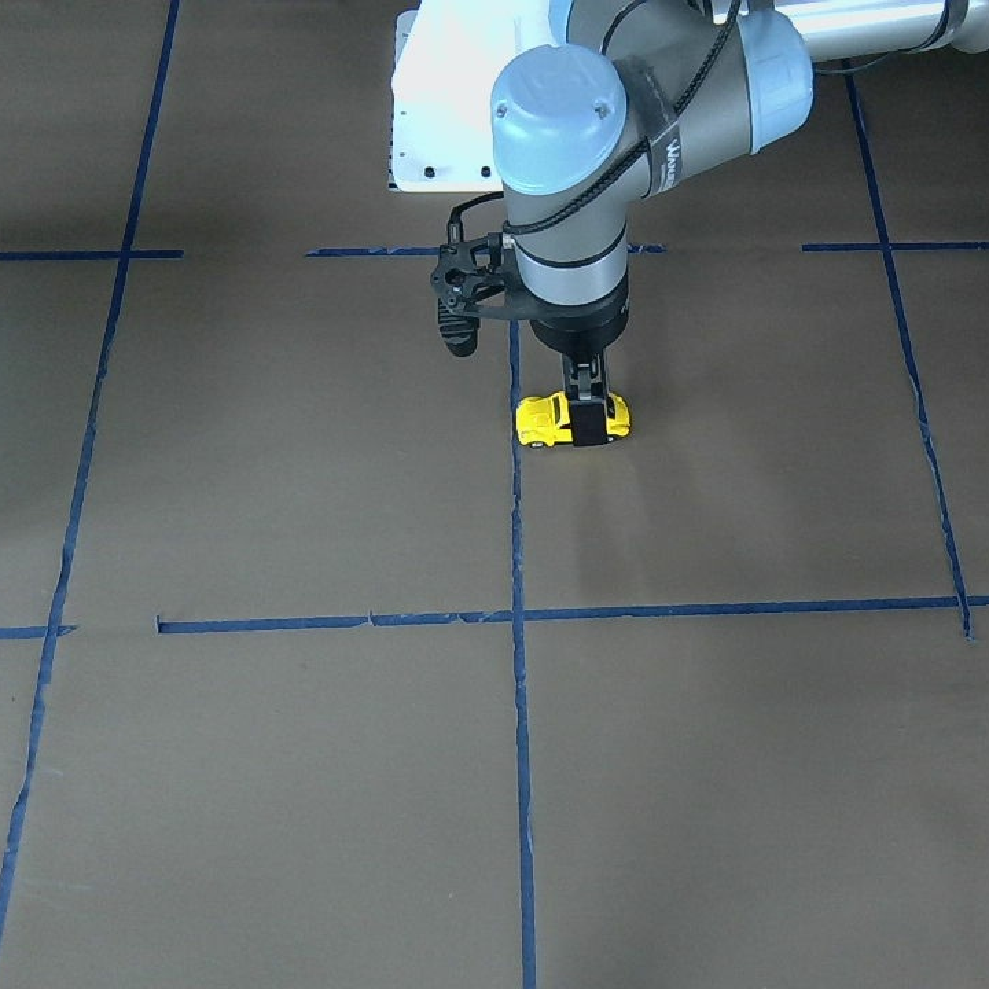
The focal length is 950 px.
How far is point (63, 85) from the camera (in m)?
1.065
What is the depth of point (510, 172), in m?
0.543
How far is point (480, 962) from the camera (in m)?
0.722
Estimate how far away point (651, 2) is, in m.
0.602
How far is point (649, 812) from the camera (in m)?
0.777
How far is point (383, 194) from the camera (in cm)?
102.0
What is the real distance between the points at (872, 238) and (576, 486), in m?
0.439
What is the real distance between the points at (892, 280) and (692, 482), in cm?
33.1
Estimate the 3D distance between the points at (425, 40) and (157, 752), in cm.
74.2
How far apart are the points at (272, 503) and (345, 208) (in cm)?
35.0
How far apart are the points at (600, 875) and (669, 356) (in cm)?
49.3
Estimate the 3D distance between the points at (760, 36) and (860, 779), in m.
0.568
